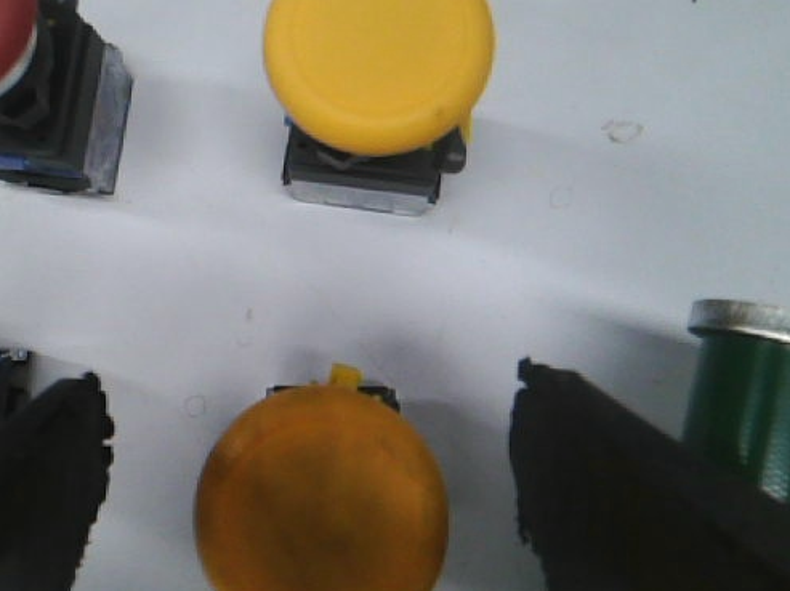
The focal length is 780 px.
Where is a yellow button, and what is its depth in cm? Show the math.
Pixel: (378, 36)
Edges: (265, 44), (492, 44)
Size in pixels = 492 - 265 = 227 px
Actual size: about 3.8 cm
Depth = focal length * actual size / size in pixels = 780 * 3.8 / 227 = 13.1 cm
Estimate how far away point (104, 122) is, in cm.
19.0
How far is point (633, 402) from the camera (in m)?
0.189
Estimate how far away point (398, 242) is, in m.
0.199
